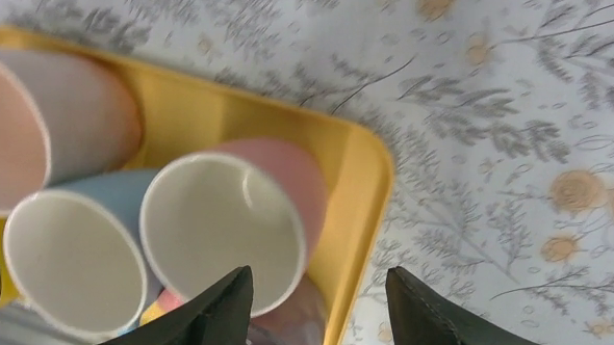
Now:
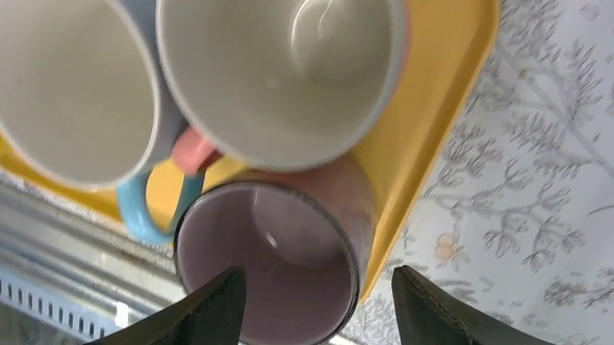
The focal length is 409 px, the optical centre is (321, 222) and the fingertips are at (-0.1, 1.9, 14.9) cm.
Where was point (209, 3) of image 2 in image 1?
[176, 198]
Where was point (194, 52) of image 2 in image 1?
[167, 236]
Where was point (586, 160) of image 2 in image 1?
[480, 260]
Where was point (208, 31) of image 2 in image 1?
[177, 216]
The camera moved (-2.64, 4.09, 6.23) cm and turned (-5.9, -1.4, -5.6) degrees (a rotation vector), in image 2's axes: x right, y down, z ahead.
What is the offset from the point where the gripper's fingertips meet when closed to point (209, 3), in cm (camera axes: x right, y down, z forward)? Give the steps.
Match in image 1: (176, 198)
Lens distortion: small
Without the rotation = (176, 198) rotated by (5.9, 1.4, 5.6) degrees = (190, 142)
Parallax in y = 142 - 3 = 139 px
Pixels from centre = 142 - 222 = -80 px
Depth = (focal length * move down - pixels from centre * move ahead) / parallax = (409 * 4.09 - (-80) * 6.23) / 139 = (1672.81 - (-498.4)) / 139 = 2171.21 / 139 = 15.6 cm
Right of the camera = (x - centre x) * depth / focal length = (209 - 321) * 15.6 / 409 = -4.3 cm
Down from the camera = (y - centre y) * depth / focal length = (3 - 222) * 15.6 / 409 = -8.4 cm
Offset = (right, down, depth) - fingertips = (-4.3, -8.4, 15.6) - (-0.1, 1.9, 14.9) = (-4.2, -10.3, 0.7) cm
Would the fingertips close on that exact spot? no
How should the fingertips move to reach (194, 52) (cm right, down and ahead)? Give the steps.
Match in image 1: (167, 236)
Lens distortion: small
Without the rotation = (167, 236) rotated by (5.9, 1.4, 5.6) degrees = (179, 179)
Parallax in y = 179 - 52 = 127 px
Pixels from centre = 179 - 222 = -43 px
Depth = (focal length * move down - pixels from centre * move ahead) / parallax = (409 * 4.09 - (-43) * 6.23) / 127 = (1672.81 - (-267.89)) / 127 = 1940.7 / 127 = 15.3 cm
Right of the camera = (x - centre x) * depth / focal length = (194 - 321) * 15.3 / 409 = -4.8 cm
Down from the camera = (y - centre y) * depth / focal length = (52 - 222) * 15.3 / 409 = -6.4 cm
Offset = (right, down, depth) - fingertips = (-4.8, -6.4, 15.3) - (-0.1, 1.9, 14.9) = (-4.7, -8.3, 0.4) cm
Would the fingertips close on that exact spot? no
